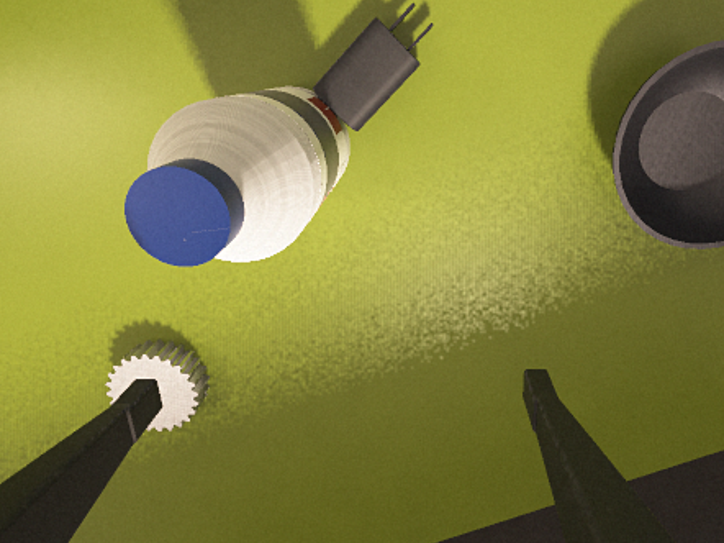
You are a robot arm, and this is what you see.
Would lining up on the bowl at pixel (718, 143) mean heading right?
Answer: yes
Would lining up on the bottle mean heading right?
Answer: no
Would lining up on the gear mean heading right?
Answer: no
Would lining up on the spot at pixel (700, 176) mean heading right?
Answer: yes
